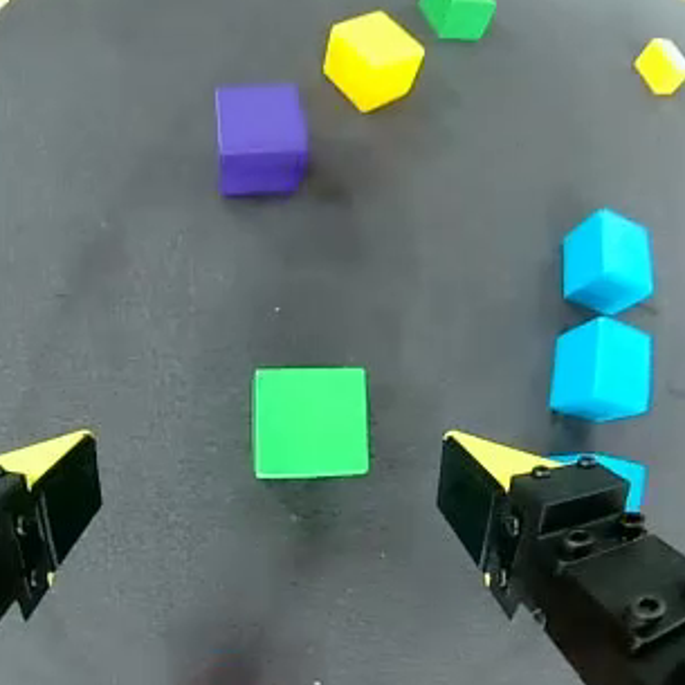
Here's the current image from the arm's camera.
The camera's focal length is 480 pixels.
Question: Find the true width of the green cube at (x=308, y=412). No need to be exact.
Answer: 3 cm.

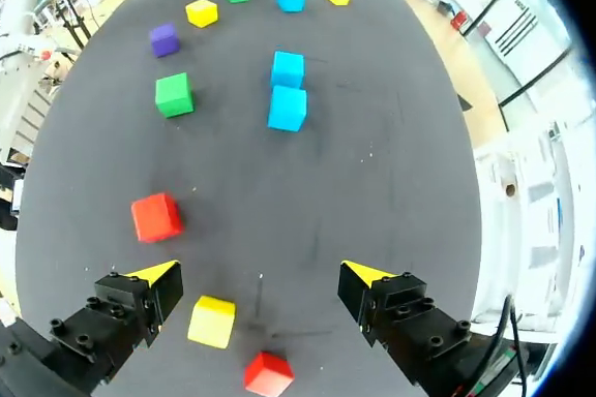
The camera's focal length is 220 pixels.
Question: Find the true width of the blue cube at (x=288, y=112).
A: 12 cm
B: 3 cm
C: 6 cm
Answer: B

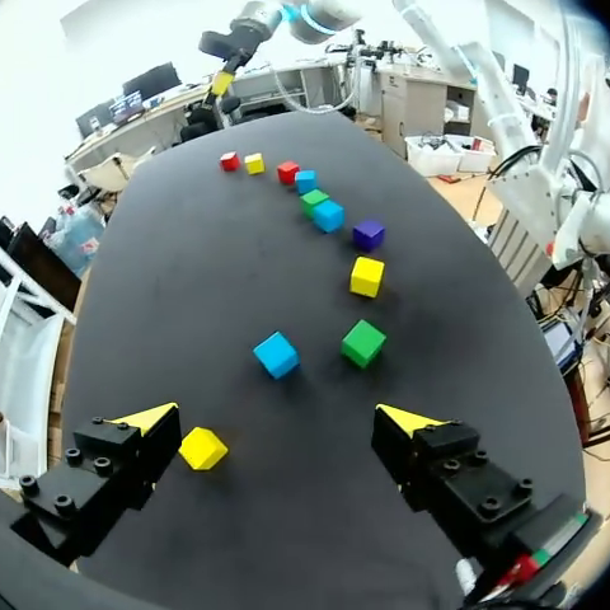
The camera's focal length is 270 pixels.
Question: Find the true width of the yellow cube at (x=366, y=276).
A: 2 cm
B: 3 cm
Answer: B

